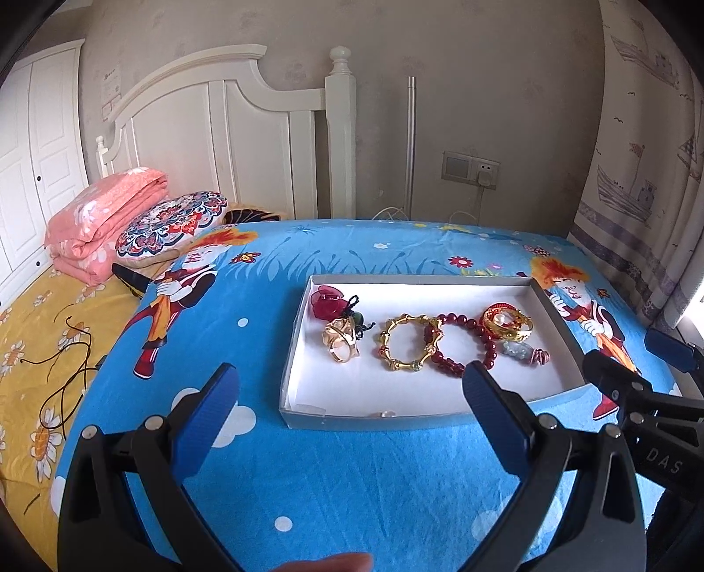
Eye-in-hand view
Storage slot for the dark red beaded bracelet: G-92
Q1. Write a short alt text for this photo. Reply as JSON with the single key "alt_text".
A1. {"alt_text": "A shallow box of bracelets and other jewelry on a blue cartoon-print cloth in a bedroom, with black gripper jaws in the foreground"}

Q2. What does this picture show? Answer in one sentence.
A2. Black gripper jaws reach toward a shallow open box of bracelets and other accessories resting on a bright blue printed cloth, with a white headboard behind it.

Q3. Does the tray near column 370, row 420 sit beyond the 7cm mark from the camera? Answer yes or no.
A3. yes

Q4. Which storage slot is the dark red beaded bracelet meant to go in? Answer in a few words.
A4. Slot G-92

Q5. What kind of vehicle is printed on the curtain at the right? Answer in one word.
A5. Ships

